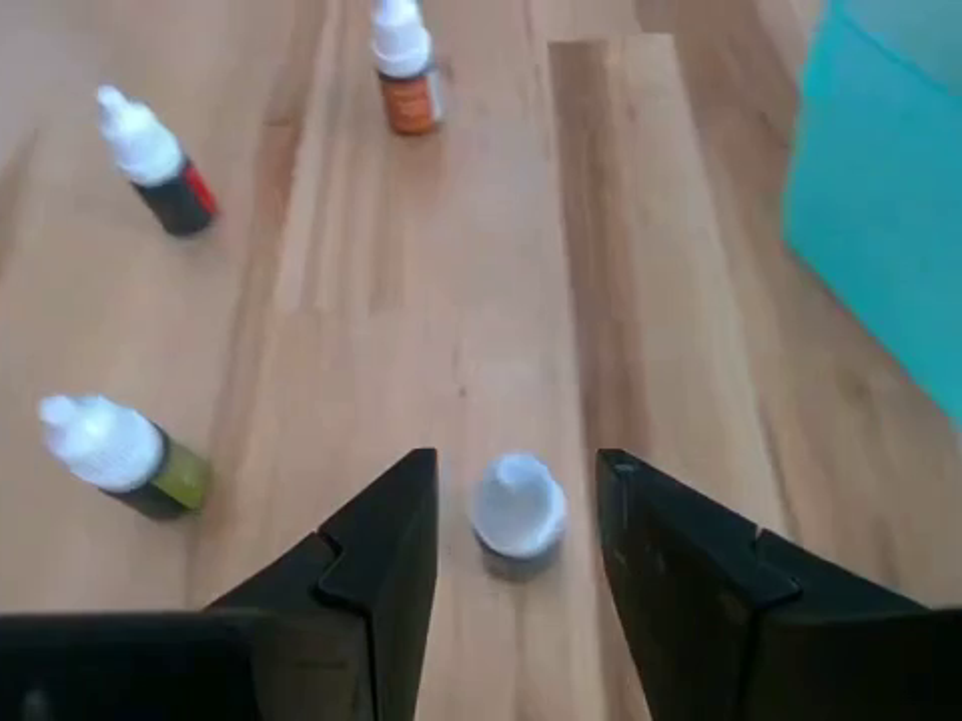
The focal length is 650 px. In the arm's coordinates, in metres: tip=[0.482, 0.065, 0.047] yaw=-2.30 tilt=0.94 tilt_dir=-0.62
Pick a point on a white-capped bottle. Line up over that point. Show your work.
White-capped bottle: at (516, 507)
Spot straight below the gripper: (530, 520)
Offset right in the picture: about -0.003 m
Offset up in the picture: about 0.003 m
Picture right, in the arm's axes = (cos(yaw), sin(yaw)) = (cos(-2.30), sin(-2.30)) = (-0.666, -0.746)
Picture up, in the arm's axes = (-sin(yaw), cos(yaw)) = (0.746, -0.666)
Move = offset right * picture right + offset up * picture up = -0.003 * (-0.666, -0.746) + 0.003 * (0.746, -0.666) = (0.004, 0.000) m
Target = tip + move = (0.482, 0.065) + (0.004, 0.000) = (0.486, 0.065) m
Length of the move = sqrt(0.004^2 + 0.000^2) = 0.004 m
Lined up before moving (within 0.02 m)? 0.004 < 0.02, so yes
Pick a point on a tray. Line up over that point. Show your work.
Tray: at (932, 223)
Spot straight below the gripper: (530, 520)
Offset right in the picture: about 0.087 m
Offset up in the picture: about 0.055 m
Picture right, in the arm's axes = (cos(yaw), sin(yaw)) = (cos(-2.30), sin(-2.30)) = (-0.666, -0.746)
Picture up, in the arm's axes = (-sin(yaw), cos(yaw)) = (0.746, -0.666)
Move = offset right * picture right + offset up * picture up = 0.087 * (-0.666, -0.746) + 0.055 * (0.746, -0.666) = (-0.017, -0.102) m
Target = tip + move = (0.482, 0.065) + (-0.017, -0.102) = (0.465, -0.037) m
Length of the move = sqrt((-0.017)^2 + (-0.102)^2) = 0.103 m
Lined up before moving (within 0.02 m)? 0.103 >= 0.02, so no
